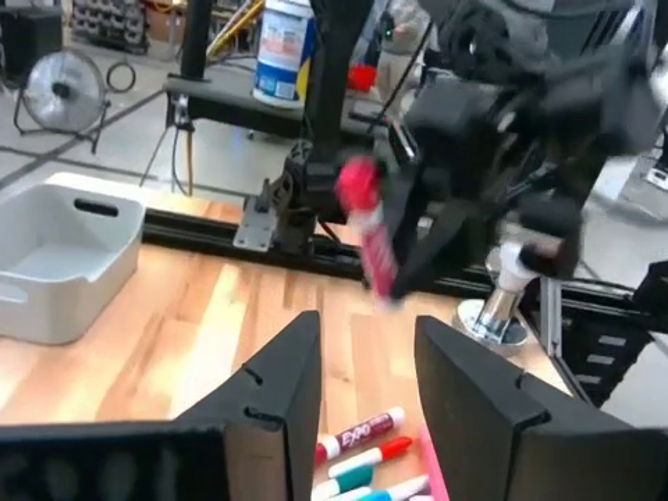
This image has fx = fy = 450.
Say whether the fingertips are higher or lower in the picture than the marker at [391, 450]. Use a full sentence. The fingertips are higher in the picture.
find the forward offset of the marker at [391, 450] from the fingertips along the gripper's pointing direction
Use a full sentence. Along the tool axis, the marker at [391, 450] sits beyond the tool tip by 22.3 cm.
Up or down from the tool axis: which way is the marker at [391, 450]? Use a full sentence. For pointing at the marker at [391, 450], the required vertical shift in the tool frame is down.
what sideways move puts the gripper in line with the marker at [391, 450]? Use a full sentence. The arm's lateral step to align the jaws with the marker at [391, 450] is 4.2 cm right.
